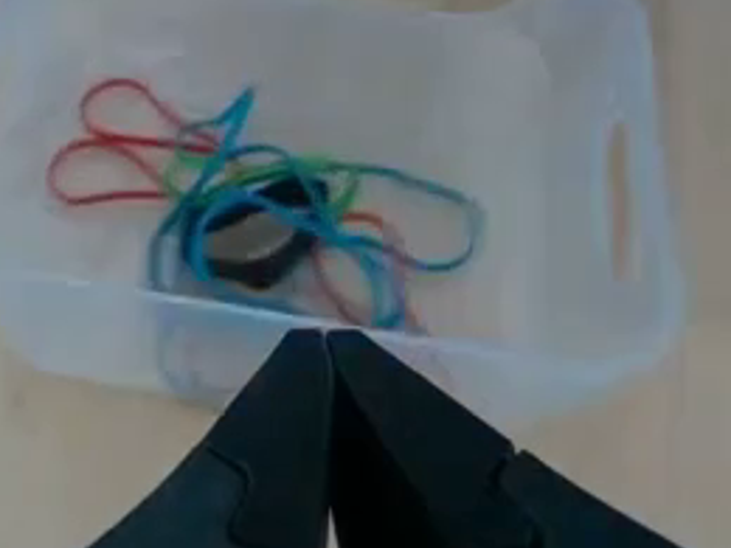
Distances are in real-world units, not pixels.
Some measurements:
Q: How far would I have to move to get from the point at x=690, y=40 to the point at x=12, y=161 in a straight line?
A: 284 mm
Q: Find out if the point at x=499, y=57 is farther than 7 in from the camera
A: yes
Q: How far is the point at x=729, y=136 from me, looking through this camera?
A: 381 mm
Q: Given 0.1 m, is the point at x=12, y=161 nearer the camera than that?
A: no
